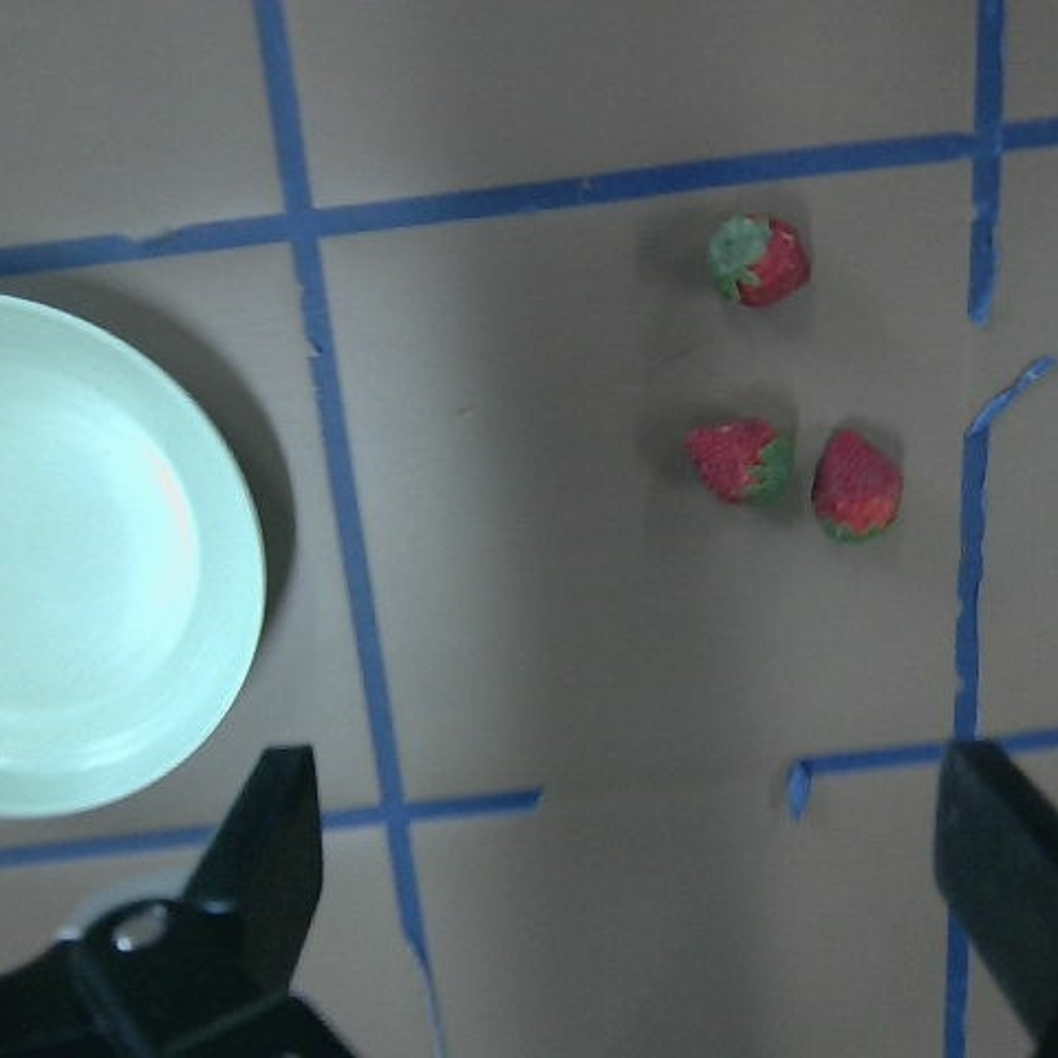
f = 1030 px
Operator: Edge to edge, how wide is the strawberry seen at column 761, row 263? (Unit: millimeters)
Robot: 32 millimeters.
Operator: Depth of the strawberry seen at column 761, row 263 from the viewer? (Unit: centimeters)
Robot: 33.6 centimeters.
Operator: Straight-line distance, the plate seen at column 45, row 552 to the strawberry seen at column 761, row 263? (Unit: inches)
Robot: 11.0 inches.
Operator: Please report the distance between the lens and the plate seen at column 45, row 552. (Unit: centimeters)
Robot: 38.7 centimeters.
